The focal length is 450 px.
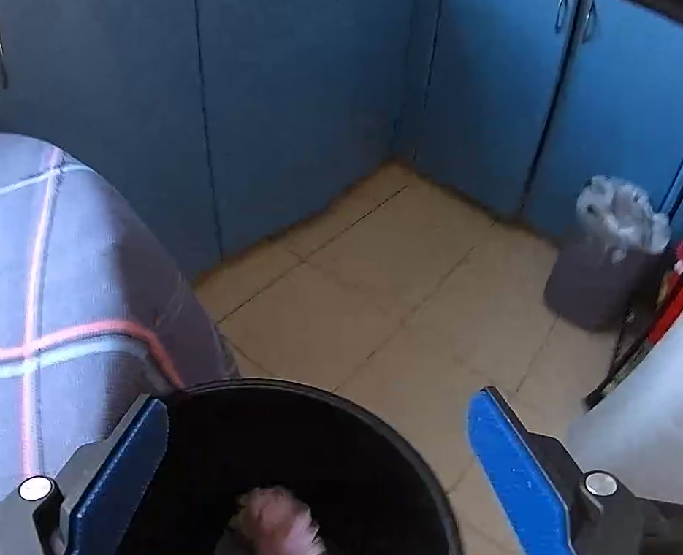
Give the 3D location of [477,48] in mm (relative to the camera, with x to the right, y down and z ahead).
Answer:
(370, -609, 1052)

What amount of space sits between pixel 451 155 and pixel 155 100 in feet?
2.967

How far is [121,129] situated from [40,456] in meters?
0.645

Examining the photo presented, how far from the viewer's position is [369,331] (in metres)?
0.982

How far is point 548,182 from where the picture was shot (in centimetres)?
113.9

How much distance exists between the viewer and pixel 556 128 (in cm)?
103.7

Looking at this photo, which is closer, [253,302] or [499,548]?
[499,548]

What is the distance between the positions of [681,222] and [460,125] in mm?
677

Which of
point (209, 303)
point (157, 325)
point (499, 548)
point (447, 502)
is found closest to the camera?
point (447, 502)

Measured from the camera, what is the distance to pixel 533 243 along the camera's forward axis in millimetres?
1256

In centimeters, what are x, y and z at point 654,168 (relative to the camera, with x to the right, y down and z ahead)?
(79.3, -27.1, 91.0)

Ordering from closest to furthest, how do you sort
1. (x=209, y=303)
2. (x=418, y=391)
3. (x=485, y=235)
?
(x=418, y=391) → (x=209, y=303) → (x=485, y=235)

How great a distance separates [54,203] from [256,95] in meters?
0.675

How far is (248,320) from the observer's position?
96.7 cm

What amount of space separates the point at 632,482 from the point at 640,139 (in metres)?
0.794

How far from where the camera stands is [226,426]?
0.283m

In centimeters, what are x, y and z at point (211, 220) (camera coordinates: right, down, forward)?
(-28.2, -12.5, 94.5)

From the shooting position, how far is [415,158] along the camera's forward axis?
4.601 ft

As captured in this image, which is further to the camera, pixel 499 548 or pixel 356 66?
pixel 356 66

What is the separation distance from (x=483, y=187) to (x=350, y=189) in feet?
1.329

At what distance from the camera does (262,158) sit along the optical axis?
3.166ft

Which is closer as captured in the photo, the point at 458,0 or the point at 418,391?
the point at 418,391

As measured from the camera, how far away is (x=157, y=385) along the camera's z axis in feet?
0.720
